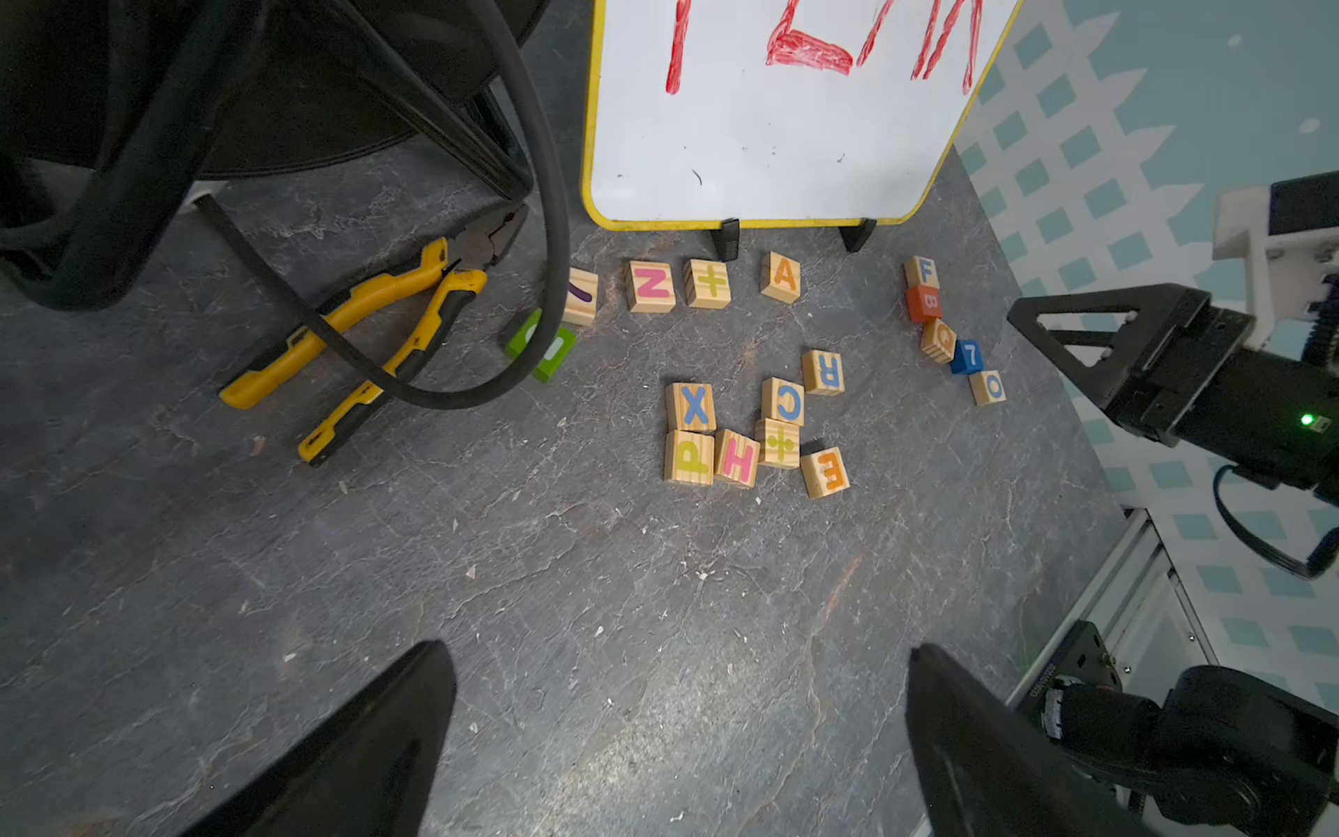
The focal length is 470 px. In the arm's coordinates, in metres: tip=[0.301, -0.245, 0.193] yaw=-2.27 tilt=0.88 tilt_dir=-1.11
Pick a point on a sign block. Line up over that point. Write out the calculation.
Sign block: at (690, 408)
Going straight down, the gripper lands at: (529, 608)
Offset right in the picture ≈ 0.089 m
Offset up in the picture ≈ 0.112 m
Picture right, in the arm's axes = (cos(yaw), sin(yaw)) = (cos(-2.27), sin(-2.27)) = (-0.644, -0.765)
Picture up, in the arm's axes = (-sin(yaw), cos(yaw)) = (0.765, -0.644)
Move = offset right × picture right + offset up × picture up = 0.089 × (-0.644, -0.765) + 0.112 × (0.765, -0.644) = (0.028, -0.140) m
Goal = tip + move = (0.301, -0.245) + (0.028, -0.140) = (0.329, -0.385) m
Length of the move = √(0.028² + (-0.140)²) = 0.143 m
Lined up before moving (within 0.02 m)? 0.143 ≥ 0.02, so no
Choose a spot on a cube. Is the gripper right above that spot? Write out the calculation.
Cube: at (704, 274)
Going straight down, the gripper lands at: (529, 608)
Offset right in the picture ≈ 0.100 m
Offset up in the picture ≈ 0.208 m
Picture right, in the arm's axes = (cos(yaw), sin(yaw)) = (cos(-2.27), sin(-2.27)) = (-0.644, -0.765)
Picture up, in the arm's axes = (-sin(yaw), cos(yaw)) = (0.765, -0.644)
Move = offset right × picture right + offset up × picture up = 0.100 × (-0.644, -0.765) + 0.208 × (0.765, -0.644) = (0.095, -0.210) m
Goal = tip + move = (0.301, -0.245) + (0.095, -0.210) = (0.396, -0.455) m
Length of the move = √(0.095² + (-0.210)²) = 0.230 m
Lined up (within 0.02 m)? 0.230 ≥ 0.02, so no
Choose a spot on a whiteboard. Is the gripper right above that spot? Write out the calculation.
Whiteboard: at (783, 144)
Going straight down, the gripper lands at: (529, 608)
Offset right in the picture ≈ 0.133 m
Offset up in the picture ≈ 0.283 m
Picture right, in the arm's axes = (cos(yaw), sin(yaw)) = (cos(-2.27), sin(-2.27)) = (-0.644, -0.765)
Picture up, in the arm's axes = (-sin(yaw), cos(yaw)) = (0.765, -0.644)
Move = offset right × picture right + offset up × picture up = 0.133 × (-0.644, -0.765) + 0.283 × (0.765, -0.644) = (0.131, -0.284) m
Goal = tip + move = (0.301, -0.245) + (0.131, -0.284) = (0.432, -0.529) m
Length of the move = √(0.131² + (-0.284)²) = 0.313 m
Lined up (within 0.02 m)? 0.313 ≥ 0.02, so no
